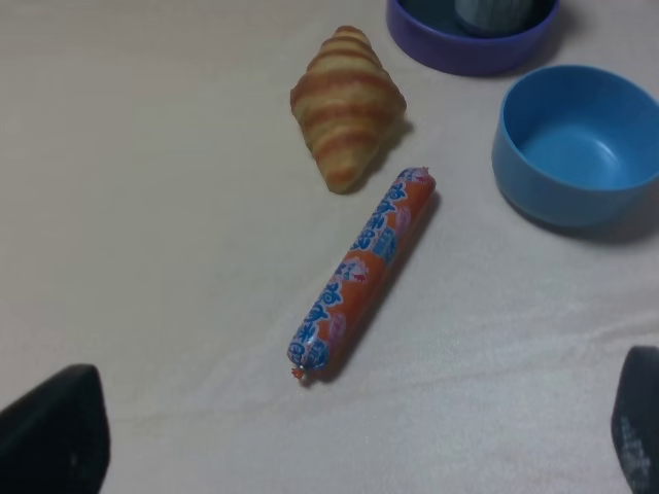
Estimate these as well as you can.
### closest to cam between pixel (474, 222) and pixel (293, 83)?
pixel (474, 222)

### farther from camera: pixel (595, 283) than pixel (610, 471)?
yes

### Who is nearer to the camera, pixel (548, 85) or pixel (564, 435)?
pixel (564, 435)

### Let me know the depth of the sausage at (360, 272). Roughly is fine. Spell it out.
fifteen inches

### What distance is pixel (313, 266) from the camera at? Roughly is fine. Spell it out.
sixteen inches

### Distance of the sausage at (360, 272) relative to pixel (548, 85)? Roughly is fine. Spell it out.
eight inches

